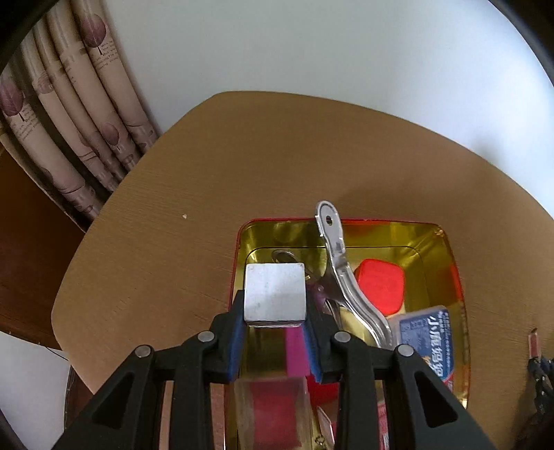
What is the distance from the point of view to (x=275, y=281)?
10.4cm

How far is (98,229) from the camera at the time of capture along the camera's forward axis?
237 mm

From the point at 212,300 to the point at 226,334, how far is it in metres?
0.107

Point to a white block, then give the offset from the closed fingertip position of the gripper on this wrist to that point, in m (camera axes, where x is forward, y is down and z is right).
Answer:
[275, 293], offset (-0.029, -0.008, 0.001)

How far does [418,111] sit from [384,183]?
0.250 meters

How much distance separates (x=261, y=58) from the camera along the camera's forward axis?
32.8 cm

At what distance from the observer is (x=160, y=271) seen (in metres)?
0.198

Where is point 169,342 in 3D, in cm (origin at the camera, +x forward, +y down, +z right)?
(16.1, 9.7, -9.6)

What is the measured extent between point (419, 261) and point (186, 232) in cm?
24.3

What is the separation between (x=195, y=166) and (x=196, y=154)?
2.9 cm

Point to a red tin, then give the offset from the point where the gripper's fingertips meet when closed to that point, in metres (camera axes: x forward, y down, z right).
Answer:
(450, 252), offset (0.002, -0.022, 0.147)

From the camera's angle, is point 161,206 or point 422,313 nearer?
point 422,313

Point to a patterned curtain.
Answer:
[69,114]

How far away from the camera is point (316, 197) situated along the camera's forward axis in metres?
0.230

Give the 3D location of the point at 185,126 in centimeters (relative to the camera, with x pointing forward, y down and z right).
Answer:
(34.3, -21.2, -16.9)

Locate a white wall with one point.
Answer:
(311, 45)

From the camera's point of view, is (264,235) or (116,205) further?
(116,205)

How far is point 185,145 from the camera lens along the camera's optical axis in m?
0.307

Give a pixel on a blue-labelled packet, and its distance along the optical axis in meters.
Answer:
[427, 340], 0.109 meters

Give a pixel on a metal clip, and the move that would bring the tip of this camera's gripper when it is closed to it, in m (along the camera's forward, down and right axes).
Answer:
(341, 273), offset (0.001, -0.012, 0.044)

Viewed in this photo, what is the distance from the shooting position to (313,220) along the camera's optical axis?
14.8 cm

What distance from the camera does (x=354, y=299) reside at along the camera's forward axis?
0.415ft

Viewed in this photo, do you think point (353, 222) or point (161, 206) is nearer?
point (353, 222)
